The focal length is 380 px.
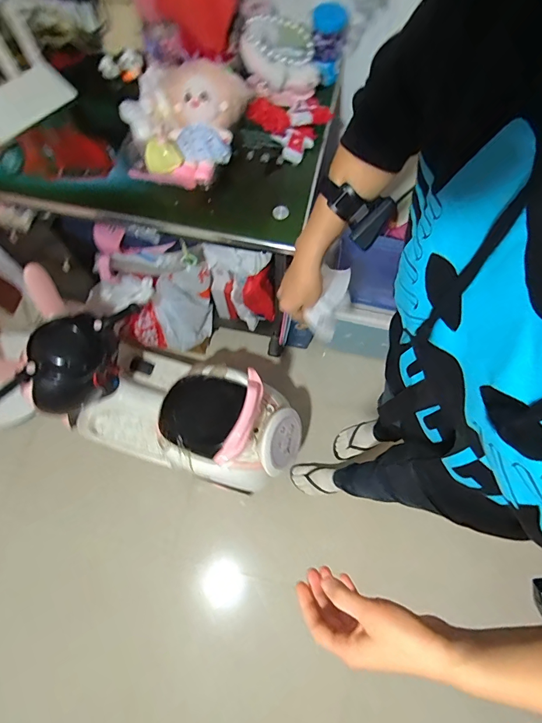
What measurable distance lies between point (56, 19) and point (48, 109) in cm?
24.7

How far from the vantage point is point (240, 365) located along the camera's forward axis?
4.539 ft

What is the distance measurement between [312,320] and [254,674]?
1.449 m

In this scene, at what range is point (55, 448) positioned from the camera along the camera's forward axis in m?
1.279

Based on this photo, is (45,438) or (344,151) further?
(45,438)

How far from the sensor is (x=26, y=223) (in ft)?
3.169

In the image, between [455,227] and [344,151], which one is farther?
[344,151]

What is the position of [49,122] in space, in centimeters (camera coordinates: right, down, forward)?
(-48.5, -52.3, 83.8)

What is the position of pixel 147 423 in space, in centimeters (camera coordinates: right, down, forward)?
(-38.2, 19.0, 117.9)

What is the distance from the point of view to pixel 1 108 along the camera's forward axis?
2.706ft

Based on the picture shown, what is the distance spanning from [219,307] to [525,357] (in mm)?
1125

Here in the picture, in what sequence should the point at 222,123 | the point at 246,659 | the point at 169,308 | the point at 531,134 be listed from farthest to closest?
the point at 246,659 → the point at 169,308 → the point at 222,123 → the point at 531,134

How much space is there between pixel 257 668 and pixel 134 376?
1.176m

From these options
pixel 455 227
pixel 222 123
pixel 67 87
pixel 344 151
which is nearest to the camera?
pixel 455 227

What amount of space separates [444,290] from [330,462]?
1072 mm

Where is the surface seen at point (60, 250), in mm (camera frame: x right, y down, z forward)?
(-814, -429, 1477)

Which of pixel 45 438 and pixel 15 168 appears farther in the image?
pixel 45 438

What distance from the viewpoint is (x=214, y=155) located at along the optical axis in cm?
73.8

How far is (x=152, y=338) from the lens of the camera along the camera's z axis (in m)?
1.196

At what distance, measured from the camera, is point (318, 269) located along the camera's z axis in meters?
0.546

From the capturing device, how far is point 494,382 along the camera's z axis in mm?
242

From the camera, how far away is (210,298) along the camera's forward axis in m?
1.242

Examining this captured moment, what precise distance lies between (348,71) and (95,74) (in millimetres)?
575
